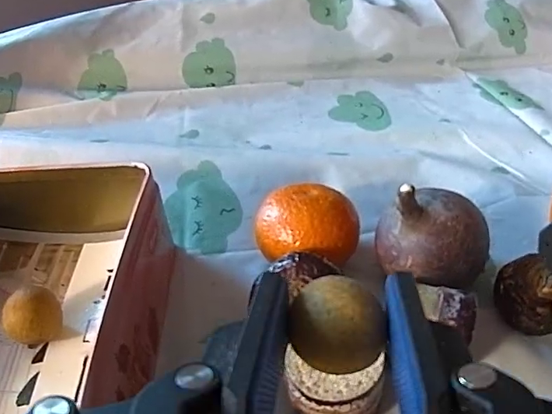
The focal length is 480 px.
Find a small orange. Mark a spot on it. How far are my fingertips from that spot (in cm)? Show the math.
Where the fingertips would meet: at (335, 290), depth ≈ 13.1 cm
Small orange: at (295, 218), depth ≈ 19.9 cm
Forward = object depth − fingertip depth = 19.9 − 13.1 = 6.8 cm
Right of the fingertips ≈ -1.7 cm
Down from the fingertips ≈ -1.3 cm
Straight-line distance = √(forward² + right² + down²) = √(6.8² + (-1.7)² + (-1.3)²) = 7.1 cm
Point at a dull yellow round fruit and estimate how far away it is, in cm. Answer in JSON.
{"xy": [32, 316], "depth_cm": 15.6}
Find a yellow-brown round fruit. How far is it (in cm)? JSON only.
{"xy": [334, 313], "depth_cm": 10.9}
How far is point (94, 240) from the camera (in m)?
0.221
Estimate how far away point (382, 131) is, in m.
0.319
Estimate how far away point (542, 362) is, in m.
0.168
